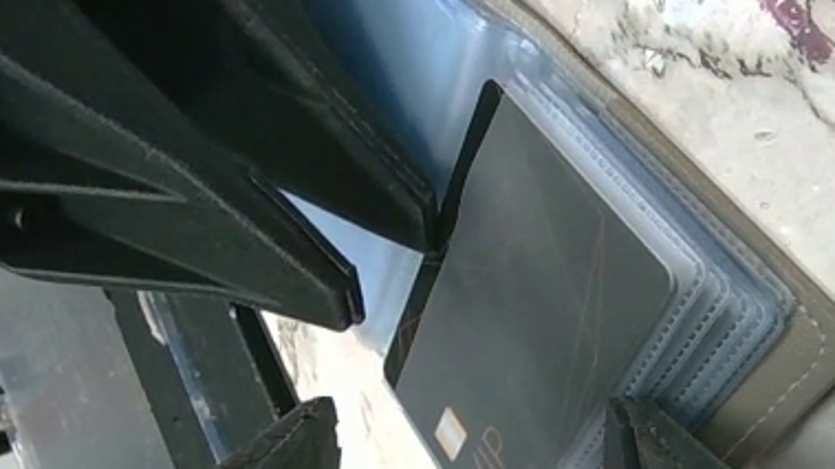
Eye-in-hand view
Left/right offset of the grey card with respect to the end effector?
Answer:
right: 0.013 m
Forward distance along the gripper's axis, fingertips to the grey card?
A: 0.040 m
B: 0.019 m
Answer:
B
